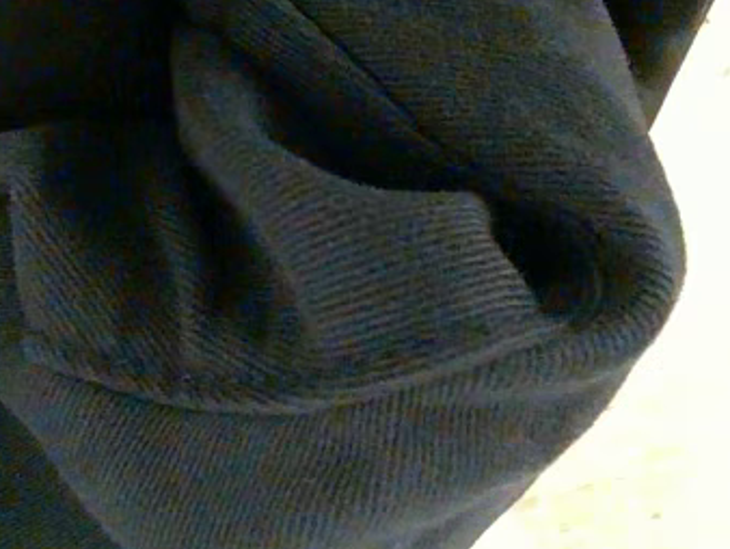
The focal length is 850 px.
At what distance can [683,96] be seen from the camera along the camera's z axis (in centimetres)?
57.9

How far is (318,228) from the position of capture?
71 mm

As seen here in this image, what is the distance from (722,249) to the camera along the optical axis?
637mm

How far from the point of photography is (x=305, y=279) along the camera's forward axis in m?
0.071

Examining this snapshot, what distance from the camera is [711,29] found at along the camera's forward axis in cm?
56.8
